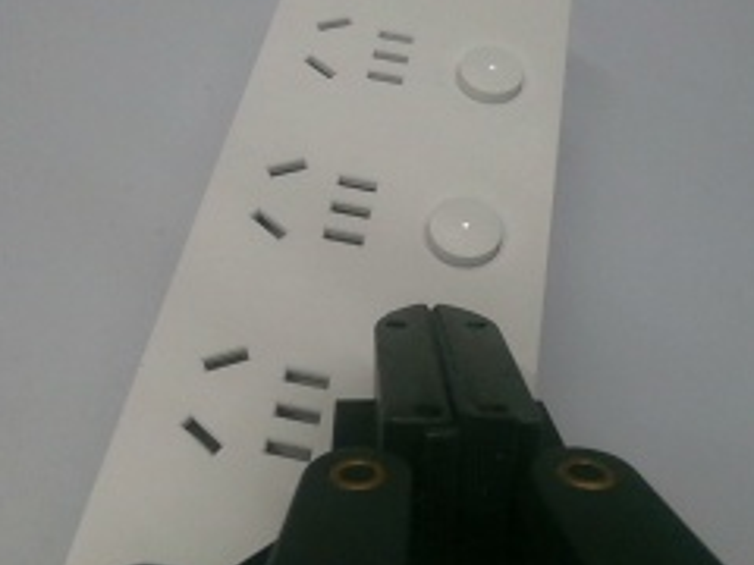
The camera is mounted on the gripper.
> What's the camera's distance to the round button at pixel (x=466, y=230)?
128 millimeters.
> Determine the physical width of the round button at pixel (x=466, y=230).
14 millimeters.
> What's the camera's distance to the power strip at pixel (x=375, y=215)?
130 millimeters.
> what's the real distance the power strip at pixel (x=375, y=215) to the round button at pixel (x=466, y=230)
17 millimeters.
